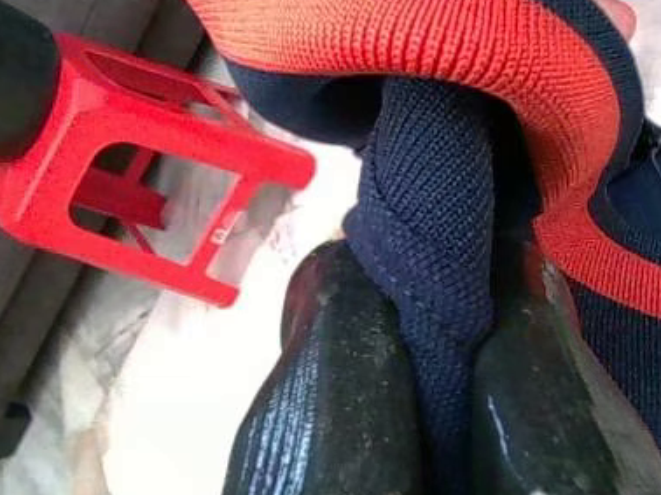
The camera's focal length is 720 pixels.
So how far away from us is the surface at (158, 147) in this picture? 108.7 cm
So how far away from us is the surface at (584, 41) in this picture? 6.8 cm
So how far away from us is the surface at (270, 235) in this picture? 125.6 cm
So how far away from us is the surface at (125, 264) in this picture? 115.1 cm
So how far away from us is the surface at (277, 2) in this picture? 7.5 cm
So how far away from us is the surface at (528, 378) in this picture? 6.0 cm
